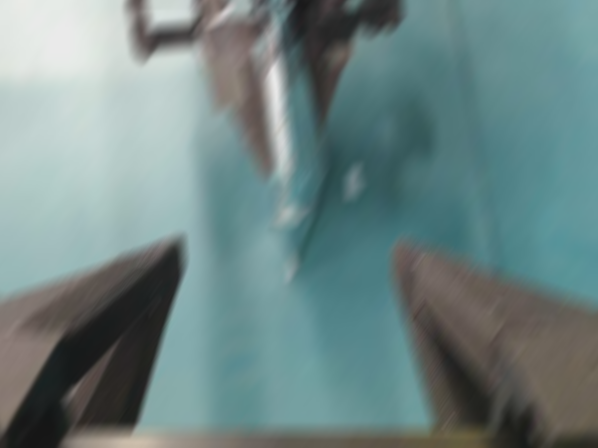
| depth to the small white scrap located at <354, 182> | 0.40 meters |
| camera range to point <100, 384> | 0.12 meters |
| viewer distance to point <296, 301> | 0.38 meters |
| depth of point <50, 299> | 0.11 meters |
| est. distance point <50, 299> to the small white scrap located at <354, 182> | 0.31 meters |
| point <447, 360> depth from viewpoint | 0.12 meters |
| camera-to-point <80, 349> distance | 0.10 meters |
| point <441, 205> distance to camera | 0.40 meters |
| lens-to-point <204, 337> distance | 0.37 meters |
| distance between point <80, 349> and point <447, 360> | 0.07 meters |
